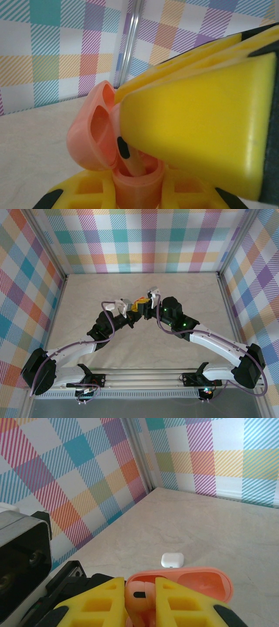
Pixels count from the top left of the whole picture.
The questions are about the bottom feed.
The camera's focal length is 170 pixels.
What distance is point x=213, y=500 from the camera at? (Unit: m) About 0.616 m.
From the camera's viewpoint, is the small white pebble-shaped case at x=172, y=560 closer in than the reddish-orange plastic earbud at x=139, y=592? No.
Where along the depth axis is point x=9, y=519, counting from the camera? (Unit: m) About 0.082 m.
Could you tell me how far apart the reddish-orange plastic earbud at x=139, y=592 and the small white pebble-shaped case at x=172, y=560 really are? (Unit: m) About 0.377 m.
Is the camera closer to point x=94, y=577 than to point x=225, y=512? Yes.
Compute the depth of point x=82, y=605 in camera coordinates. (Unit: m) About 0.065 m.
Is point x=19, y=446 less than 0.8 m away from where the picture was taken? Yes.
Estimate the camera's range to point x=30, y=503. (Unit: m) About 0.561 m.
